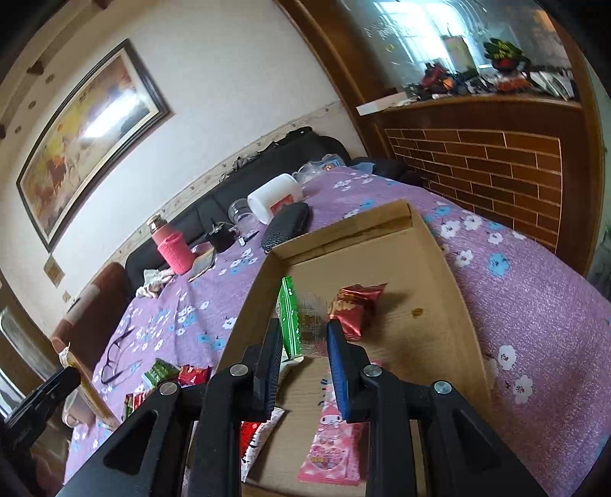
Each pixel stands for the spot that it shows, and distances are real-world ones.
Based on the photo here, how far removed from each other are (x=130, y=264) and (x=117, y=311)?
391 mm

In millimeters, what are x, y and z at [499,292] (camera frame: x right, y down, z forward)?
(167, 24, 145)

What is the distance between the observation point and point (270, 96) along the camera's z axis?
4.617 feet

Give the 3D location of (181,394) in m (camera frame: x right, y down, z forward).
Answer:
(-0.042, 0.046, 0.065)

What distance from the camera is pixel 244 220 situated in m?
0.56

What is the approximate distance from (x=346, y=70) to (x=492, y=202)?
107.6 centimetres

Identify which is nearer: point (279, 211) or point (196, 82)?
point (279, 211)

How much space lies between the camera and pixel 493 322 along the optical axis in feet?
0.44

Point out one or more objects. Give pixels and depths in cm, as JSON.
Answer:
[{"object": "green packet", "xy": [289, 321], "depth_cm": 10.8}, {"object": "cardboard box", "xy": [435, 245], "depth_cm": 18.5}]

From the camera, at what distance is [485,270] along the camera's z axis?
16.7 cm

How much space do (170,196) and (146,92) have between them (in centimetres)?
91.2

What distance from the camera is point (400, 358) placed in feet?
0.53

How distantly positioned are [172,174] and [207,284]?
1489 mm

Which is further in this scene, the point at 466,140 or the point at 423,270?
the point at 466,140

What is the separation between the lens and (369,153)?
1.48 metres

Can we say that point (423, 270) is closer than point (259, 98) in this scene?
Yes

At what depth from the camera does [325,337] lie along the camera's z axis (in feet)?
0.38

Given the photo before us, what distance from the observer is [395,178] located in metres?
1.03
